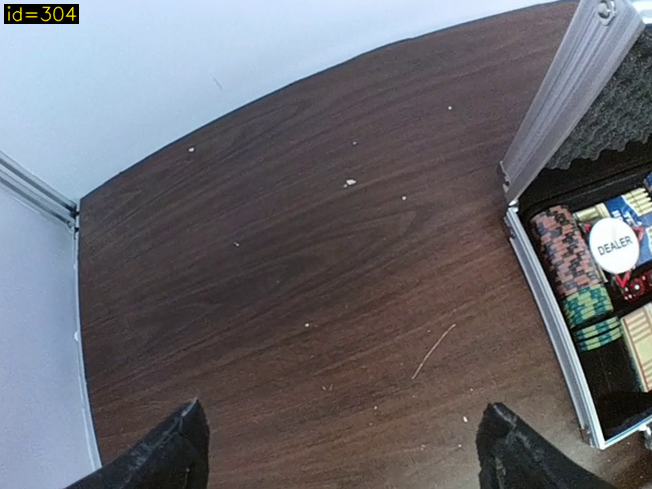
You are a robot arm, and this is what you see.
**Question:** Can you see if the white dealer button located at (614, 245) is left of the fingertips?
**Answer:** no

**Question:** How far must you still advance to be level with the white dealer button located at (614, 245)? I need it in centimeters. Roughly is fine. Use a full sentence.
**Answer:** Ignoring sideways offset, the white dealer button located at (614, 245) is ahead of the fingertips along the gripper's axis by 15 centimetres.

